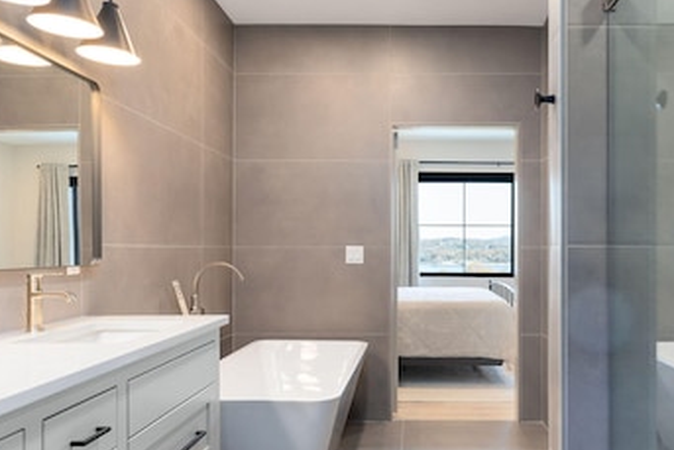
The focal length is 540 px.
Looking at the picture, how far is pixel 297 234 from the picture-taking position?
374 cm

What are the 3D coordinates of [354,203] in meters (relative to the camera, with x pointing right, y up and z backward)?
(0.14, 0.14, -3.68)

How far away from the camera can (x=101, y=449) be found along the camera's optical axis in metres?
1.31

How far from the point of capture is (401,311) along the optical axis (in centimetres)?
453

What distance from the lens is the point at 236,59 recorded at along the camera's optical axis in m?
3.81

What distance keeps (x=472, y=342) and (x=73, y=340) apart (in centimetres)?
335

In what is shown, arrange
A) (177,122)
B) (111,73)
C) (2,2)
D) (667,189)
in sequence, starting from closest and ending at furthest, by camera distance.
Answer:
(667,189)
(2,2)
(111,73)
(177,122)

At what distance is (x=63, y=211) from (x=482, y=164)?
614cm

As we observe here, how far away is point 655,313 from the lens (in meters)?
1.21

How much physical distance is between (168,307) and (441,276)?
5.24m

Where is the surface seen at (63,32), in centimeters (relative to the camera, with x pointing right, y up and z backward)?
(-81, 58, -180)

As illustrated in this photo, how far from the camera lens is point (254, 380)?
10.2 feet

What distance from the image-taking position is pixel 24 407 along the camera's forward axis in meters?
1.05

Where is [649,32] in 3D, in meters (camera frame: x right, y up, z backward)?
(0.78, 0.48, -1.26)

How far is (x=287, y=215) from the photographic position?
12.3ft

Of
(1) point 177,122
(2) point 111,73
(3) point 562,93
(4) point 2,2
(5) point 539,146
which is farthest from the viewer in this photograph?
(5) point 539,146

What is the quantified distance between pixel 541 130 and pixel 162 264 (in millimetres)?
2479

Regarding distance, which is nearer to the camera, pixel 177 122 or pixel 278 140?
pixel 177 122

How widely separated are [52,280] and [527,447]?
2.56 metres

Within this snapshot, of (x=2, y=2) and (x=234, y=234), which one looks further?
(x=234, y=234)

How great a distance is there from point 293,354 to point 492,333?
1875 millimetres

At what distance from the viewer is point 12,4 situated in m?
1.83

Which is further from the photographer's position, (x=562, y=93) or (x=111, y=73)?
(x=111, y=73)
